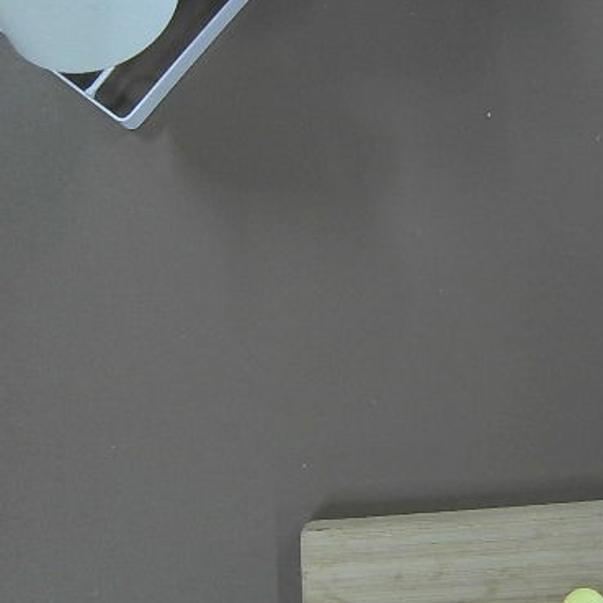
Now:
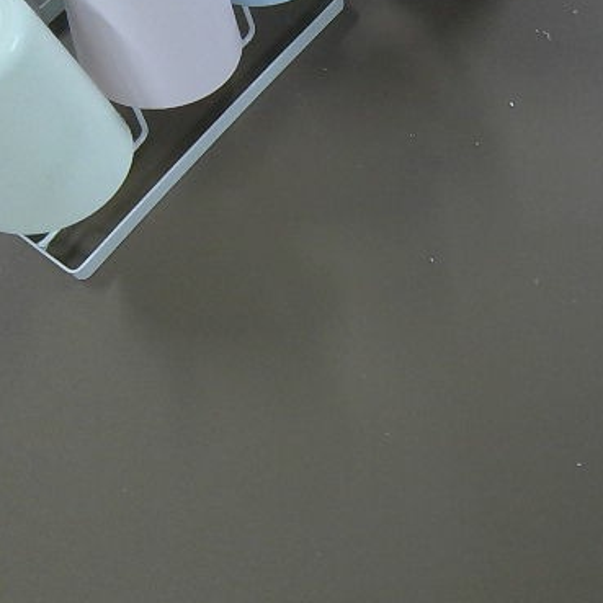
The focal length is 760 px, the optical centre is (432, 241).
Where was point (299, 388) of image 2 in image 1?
[352, 242]
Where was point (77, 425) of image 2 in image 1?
[133, 273]
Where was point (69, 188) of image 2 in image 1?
[116, 23]
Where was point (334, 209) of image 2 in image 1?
[386, 60]
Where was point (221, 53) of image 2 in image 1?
out of view
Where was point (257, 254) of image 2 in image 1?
[307, 105]
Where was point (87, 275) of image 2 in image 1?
[136, 124]
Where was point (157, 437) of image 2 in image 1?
[212, 286]
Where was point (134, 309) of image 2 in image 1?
[185, 160]
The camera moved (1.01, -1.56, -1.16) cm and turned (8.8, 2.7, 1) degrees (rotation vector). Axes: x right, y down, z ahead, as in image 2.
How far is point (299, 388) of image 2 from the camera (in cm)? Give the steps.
In image 1: (352, 242)
Lens distortion: small
Without the rotation = (352, 242) rotated by (-8.8, -2.7, -1) degrees = (315, 362)
Shift in y = 362 − 388 = -26 px
Pixels from centre = 362 − 241 = 121 px
Depth = (focal length × move down − pixels from centre × move ahead) ÷ shift = (760 × (-1.56) − 121 × (-1.16)) ÷ (-26) = (-1185.6 − (-140.36)) ÷ (-26) = -1045.24 ÷ (-26) = 40.2 cm
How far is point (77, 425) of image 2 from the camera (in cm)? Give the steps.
In image 1: (133, 273)
Lens distortion: small
Without the rotation = (133, 273) rotated by (-8.8, -2.7, -1) degrees = (86, 399)
Shift in y = 399 − 425 = -26 px
Pixels from centre = 399 − 241 = 158 px
Depth = (focal length × move down − pixels from centre × move ahead) ÷ shift = (760 × (-1.56) − 158 × (-1.16)) ÷ (-26) = (-1185.6 − (-183.28)) ÷ (-26) = -1002.32 ÷ (-26) = 38.6 cm
